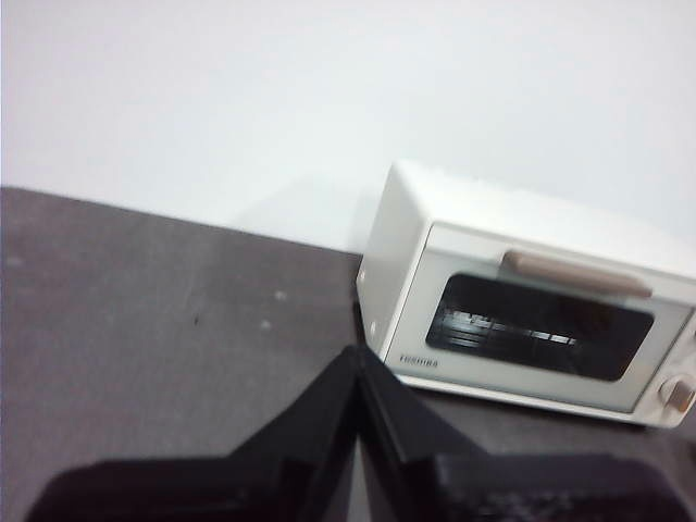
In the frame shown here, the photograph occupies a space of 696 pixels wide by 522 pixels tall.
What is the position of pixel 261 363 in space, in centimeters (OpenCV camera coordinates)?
(-9.8, 10.6, 51.4)

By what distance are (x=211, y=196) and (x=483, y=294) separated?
47.9 cm

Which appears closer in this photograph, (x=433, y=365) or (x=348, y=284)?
(x=433, y=365)

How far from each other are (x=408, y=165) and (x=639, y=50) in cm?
42.8

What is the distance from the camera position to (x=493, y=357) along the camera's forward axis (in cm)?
50.3

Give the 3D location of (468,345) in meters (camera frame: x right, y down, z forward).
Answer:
(0.112, 0.084, 0.493)

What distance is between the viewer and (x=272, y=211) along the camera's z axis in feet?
2.603

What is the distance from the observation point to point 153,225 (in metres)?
0.740

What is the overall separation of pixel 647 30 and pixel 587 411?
1.828ft

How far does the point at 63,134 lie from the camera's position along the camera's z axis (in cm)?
70.7

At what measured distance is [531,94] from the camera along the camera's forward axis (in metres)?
0.747

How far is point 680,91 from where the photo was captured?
2.523 feet

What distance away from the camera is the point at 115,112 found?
702 mm

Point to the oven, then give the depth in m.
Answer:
(522, 315), 0.484 m

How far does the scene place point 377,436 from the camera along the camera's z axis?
0.089 meters

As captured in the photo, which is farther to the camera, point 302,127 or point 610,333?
point 302,127

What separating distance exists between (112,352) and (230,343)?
0.370ft

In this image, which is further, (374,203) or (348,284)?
(374,203)
